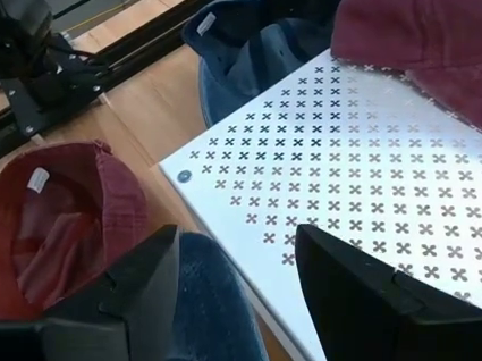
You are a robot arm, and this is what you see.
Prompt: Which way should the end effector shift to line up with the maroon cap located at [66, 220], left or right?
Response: left

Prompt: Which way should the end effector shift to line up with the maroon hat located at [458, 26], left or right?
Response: right

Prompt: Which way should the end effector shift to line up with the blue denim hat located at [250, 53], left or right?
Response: right

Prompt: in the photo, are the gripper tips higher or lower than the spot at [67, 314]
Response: higher

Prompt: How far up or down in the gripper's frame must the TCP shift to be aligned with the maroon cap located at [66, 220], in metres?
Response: down by 0.125 m

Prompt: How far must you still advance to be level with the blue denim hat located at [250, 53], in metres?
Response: 0.398 m

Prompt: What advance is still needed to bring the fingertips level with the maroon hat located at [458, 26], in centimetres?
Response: 10.5 cm

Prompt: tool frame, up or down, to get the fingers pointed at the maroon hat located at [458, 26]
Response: up

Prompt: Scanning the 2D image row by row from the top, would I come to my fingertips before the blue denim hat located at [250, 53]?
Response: nope

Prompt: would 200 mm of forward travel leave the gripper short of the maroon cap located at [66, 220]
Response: yep

